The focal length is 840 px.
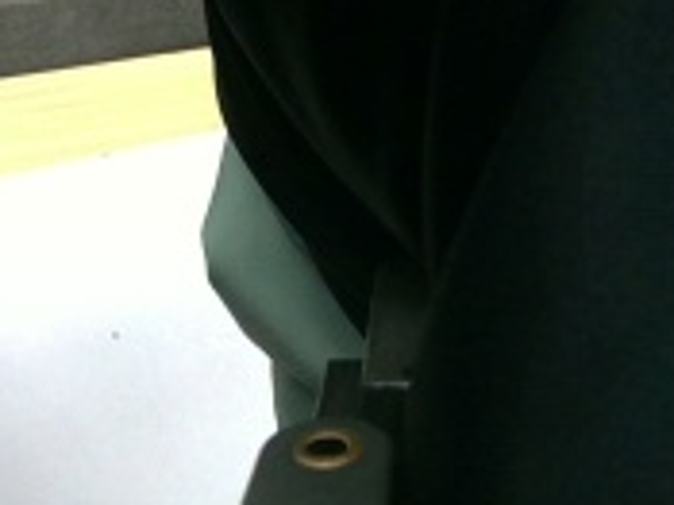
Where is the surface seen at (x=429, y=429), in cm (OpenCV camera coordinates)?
(0.8, 1.5, 6.9)

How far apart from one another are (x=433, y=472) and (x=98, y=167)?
1.249ft

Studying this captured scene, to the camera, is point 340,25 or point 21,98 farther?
point 21,98

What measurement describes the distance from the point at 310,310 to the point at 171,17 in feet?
5.545

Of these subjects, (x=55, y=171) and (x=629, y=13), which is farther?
(x=55, y=171)

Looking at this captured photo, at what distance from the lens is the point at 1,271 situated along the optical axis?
36.9cm

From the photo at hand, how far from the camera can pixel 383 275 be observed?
112 millimetres

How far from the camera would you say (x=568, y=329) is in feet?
0.195

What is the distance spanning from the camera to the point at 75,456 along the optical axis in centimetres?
31.7

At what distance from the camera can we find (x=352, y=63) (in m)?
0.086

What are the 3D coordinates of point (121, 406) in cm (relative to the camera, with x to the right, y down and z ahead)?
(-8.2, 6.0, 33.4)

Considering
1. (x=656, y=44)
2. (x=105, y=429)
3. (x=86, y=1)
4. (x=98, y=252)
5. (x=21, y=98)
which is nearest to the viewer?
(x=656, y=44)

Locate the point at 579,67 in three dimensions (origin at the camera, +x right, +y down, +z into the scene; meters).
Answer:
(0.018, -0.014, 0.060)

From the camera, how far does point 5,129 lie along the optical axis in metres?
0.456

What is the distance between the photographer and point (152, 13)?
1722mm

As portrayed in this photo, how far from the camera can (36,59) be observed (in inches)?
60.99

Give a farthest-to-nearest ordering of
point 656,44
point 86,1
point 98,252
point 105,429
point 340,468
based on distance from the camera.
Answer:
point 86,1
point 98,252
point 105,429
point 340,468
point 656,44

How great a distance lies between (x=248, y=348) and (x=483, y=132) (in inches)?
11.87

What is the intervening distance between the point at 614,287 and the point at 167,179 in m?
0.385

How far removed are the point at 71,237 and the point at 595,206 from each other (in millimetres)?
357

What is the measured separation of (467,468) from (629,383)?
1.5 cm

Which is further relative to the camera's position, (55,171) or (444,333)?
(55,171)

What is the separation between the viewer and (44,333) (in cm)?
35.1
